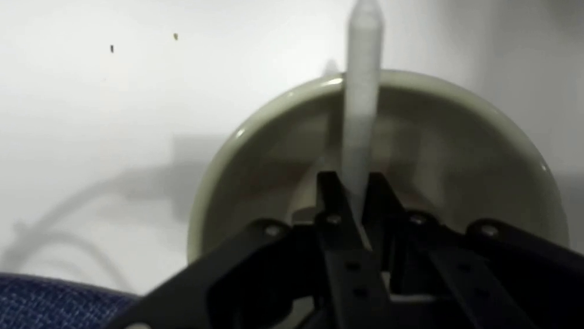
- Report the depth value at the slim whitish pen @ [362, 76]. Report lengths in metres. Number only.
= 0.136
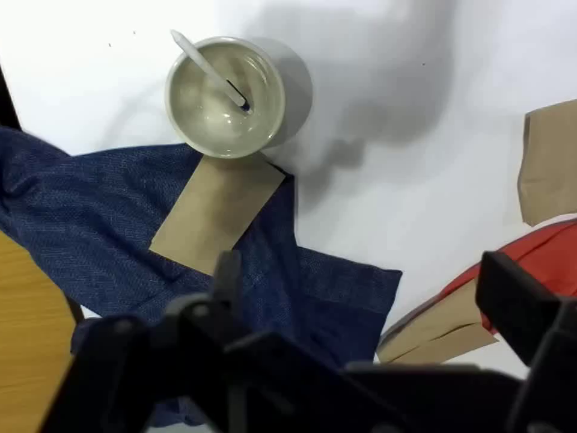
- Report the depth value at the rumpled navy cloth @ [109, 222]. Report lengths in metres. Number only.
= 0.564
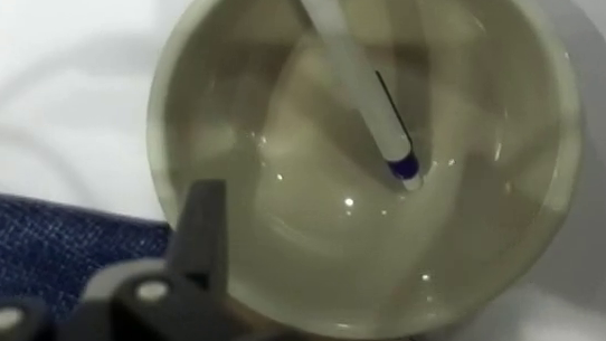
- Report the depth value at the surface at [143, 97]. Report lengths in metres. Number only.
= 0.303
